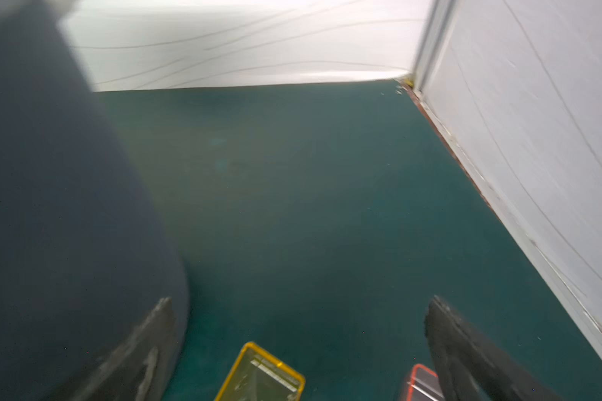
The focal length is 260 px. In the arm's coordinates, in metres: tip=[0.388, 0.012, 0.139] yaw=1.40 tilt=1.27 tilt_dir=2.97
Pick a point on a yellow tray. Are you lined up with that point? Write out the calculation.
Yellow tray: at (262, 375)
Spot straight below the gripper: (295, 373)
Gap right in the image ≈ -0.022 m
Gap up in the image ≈ -0.001 m
Image right, in the arm's axes = (cos(yaw), sin(yaw)) = (cos(1.40), sin(1.40)) = (0.170, 0.985)
Image up, in the arm's axes = (-sin(yaw), cos(yaw)) = (-0.985, 0.170)
Move = gap right * image right + gap up * image up = -0.022 * (0.170, 0.985) + (-0.001) * (-0.985, 0.170) = (-0.003, -0.022) m
Target = tip + move = (0.388, 0.012) + (-0.003, -0.022) = (0.385, -0.010) m
Distance to move = sqrt((-0.003)^2 + (-0.022)^2) = 0.022 m
Lined up (within 0.02 m)? 0.022 >= 0.02, so no
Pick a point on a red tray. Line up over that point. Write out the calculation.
Red tray: at (418, 378)
Spot straight below the gripper: (295, 373)
Gap right in the image ≈ 0.085 m
Gap up in the image ≈ 0.001 m
Image right, in the arm's axes = (cos(yaw), sin(yaw)) = (cos(1.40), sin(1.40)) = (0.170, 0.985)
Image up, in the arm's axes = (-sin(yaw), cos(yaw)) = (-0.985, 0.170)
Move = gap right * image right + gap up * image up = 0.085 * (0.170, 0.985) + 0.001 * (-0.985, 0.170) = (0.013, 0.084) m
Target = tip + move = (0.388, 0.012) + (0.013, 0.084) = (0.401, 0.096) m
Distance to move = sqrt(0.013^2 + 0.084^2) = 0.085 m
Lined up to begin with (within 0.02 m)? 0.085 >= 0.02, so no
